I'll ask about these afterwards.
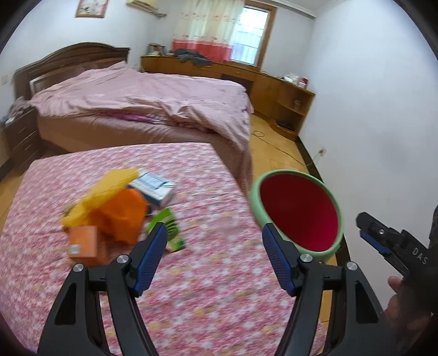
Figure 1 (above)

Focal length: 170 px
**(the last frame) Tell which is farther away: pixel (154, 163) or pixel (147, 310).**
pixel (154, 163)

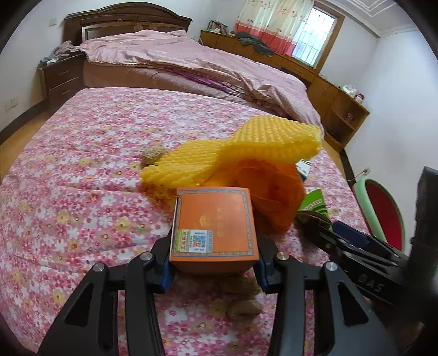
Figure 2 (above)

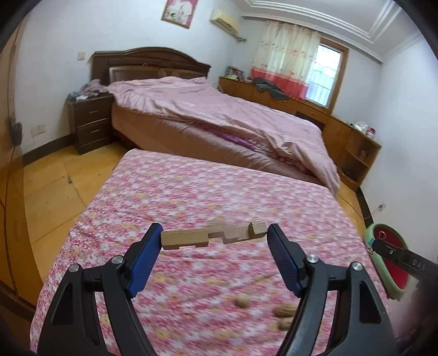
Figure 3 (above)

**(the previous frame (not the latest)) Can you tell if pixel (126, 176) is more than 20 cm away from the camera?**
No.

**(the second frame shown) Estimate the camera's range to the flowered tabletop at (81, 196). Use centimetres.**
11.4 cm.

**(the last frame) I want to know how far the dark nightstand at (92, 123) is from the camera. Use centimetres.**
I'd say 114.7 cm.

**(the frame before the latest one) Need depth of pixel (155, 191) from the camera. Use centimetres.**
Estimated at 14.2 cm.

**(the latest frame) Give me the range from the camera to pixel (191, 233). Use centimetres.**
Somewhere near 10.5 cm.

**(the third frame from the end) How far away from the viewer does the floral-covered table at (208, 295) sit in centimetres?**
18.2 cm, roughly.

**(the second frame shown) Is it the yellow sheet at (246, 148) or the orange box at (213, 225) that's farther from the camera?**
The more distant is the yellow sheet.

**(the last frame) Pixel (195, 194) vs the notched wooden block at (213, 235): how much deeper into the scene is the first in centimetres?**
About 18.7 cm.

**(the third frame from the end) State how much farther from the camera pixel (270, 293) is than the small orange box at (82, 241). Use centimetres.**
Approximately 4.5 cm.

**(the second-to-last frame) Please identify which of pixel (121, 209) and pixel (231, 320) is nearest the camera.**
pixel (231, 320)

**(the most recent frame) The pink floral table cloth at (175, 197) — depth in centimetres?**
Its depth is about 28.0 cm.

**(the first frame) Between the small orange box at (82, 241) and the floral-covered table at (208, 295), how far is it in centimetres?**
The distance is about 17.4 cm.

